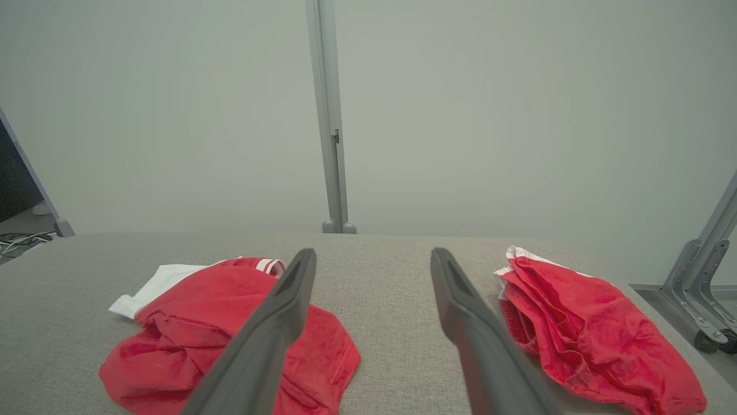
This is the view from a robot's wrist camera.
Input: What's nearer the camera in this picture, pixel (217, 191) or pixel (395, 283)?
Output: pixel (395, 283)
Input: How much depth separates pixel (229, 82) from pixel (307, 207)? Answer in centimetres.
Output: 14.6
Input: In this picture, how far from the camera is pixel (460, 35)? Answer in centimetres.
Output: 59.1
Input: Between pixel (460, 35) and pixel (138, 360), how far is it? Answer in centimetres.
Output: 74.3
Input: Pixel (669, 211) is further than pixel (138, 360) by how much? Answer in centimetres.
Output: 46.4
Input: Checking: how far is pixel (307, 207) from pixel (395, 283)? Answer in centimetres.
Output: 53.5
